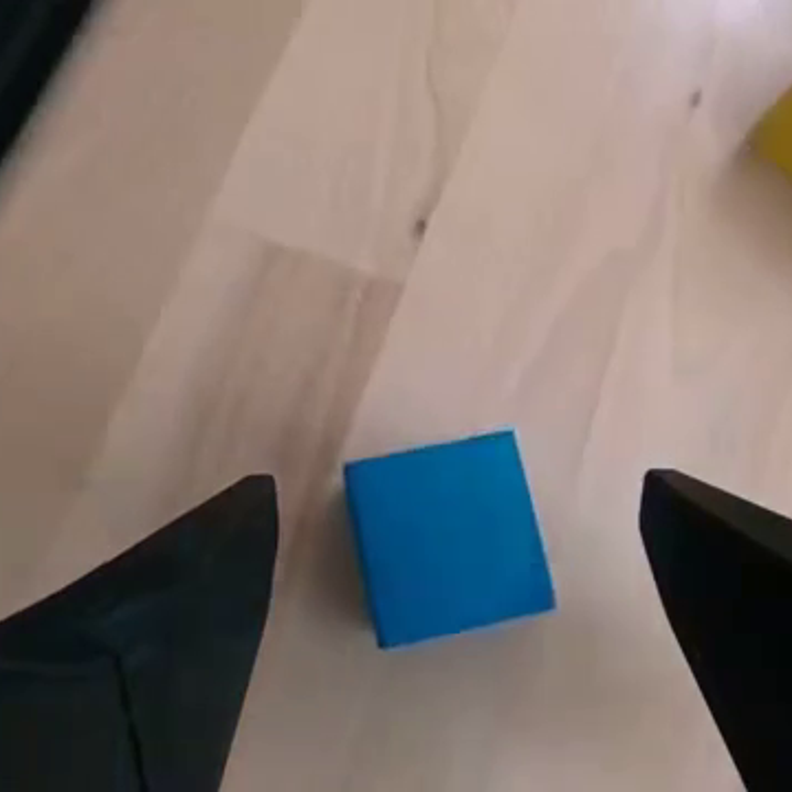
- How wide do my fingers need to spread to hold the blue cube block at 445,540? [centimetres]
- About 2.9cm across.
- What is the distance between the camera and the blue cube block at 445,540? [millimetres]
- It's about 111mm away.
